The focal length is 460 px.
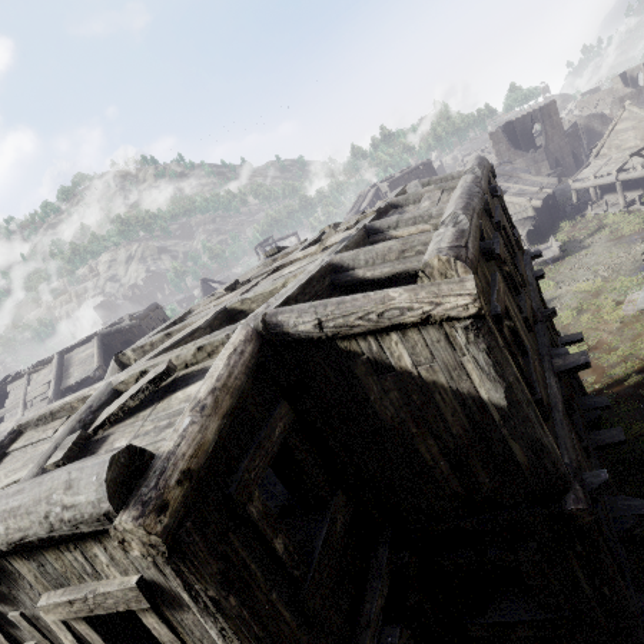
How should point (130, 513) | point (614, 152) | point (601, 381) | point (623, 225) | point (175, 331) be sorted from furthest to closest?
point (614, 152)
point (623, 225)
point (601, 381)
point (175, 331)
point (130, 513)

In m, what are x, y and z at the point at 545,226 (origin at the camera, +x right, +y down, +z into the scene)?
(18.48, -7.76, 36.31)

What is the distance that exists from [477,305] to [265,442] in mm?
2398

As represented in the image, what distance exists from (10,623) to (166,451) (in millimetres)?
2915

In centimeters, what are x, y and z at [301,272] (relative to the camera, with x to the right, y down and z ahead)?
(-28, -75, 732)

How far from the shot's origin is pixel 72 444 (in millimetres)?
5050

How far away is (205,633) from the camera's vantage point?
3.58 meters

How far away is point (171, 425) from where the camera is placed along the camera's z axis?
176 inches

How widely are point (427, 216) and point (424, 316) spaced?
4.53m

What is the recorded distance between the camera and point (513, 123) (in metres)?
57.3

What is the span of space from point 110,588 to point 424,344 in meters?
3.39

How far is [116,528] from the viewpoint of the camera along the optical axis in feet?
10.7

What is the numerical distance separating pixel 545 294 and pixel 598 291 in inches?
131

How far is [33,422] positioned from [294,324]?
4463mm

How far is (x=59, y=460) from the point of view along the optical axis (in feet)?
16.1

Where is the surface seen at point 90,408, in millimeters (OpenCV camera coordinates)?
(-2715, 1056, 5753)

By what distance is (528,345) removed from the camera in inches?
235

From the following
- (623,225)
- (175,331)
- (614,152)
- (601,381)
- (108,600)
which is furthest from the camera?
(614,152)

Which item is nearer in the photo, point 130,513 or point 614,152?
point 130,513

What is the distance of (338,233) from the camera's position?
30.3 feet

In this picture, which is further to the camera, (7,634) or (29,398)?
(29,398)

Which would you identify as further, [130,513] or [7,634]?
[7,634]

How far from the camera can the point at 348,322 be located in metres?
4.72
